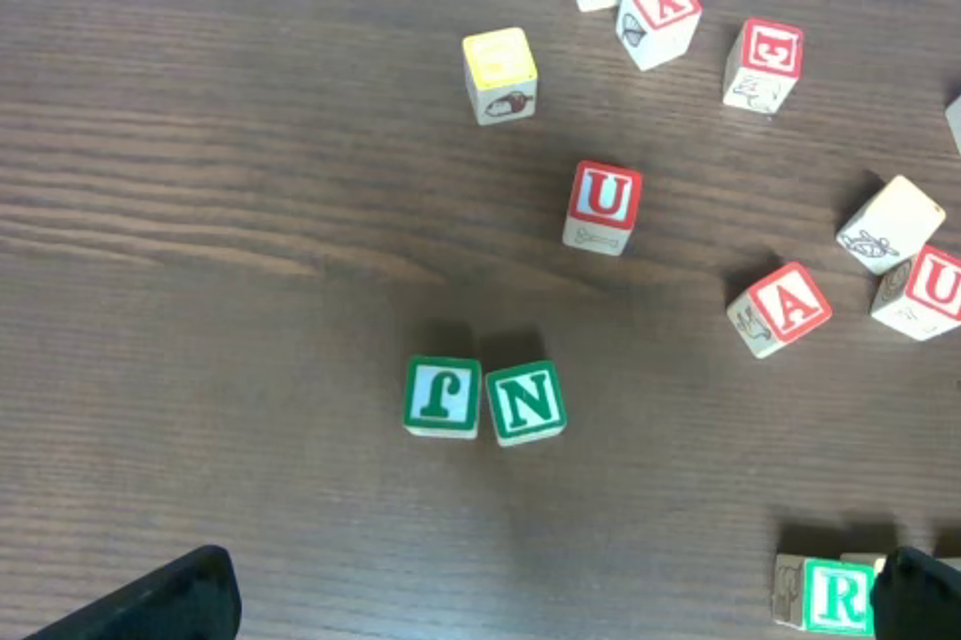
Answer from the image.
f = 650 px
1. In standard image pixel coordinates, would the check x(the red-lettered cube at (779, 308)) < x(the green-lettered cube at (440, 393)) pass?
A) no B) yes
A)
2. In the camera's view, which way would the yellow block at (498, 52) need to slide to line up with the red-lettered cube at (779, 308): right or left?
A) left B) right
B)
